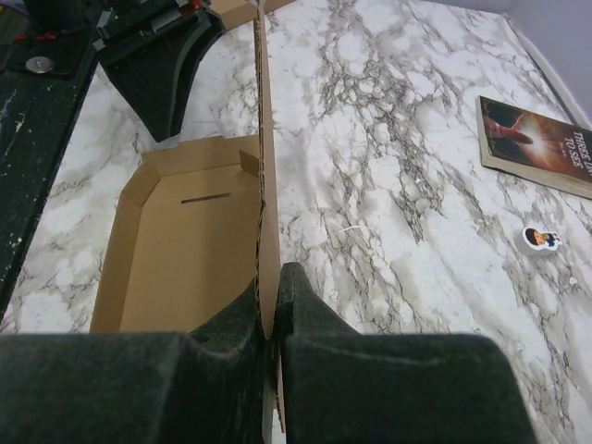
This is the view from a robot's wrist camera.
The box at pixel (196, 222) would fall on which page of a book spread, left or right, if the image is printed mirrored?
Right
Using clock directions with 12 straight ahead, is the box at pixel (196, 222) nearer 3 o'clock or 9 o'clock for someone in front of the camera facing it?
3 o'clock
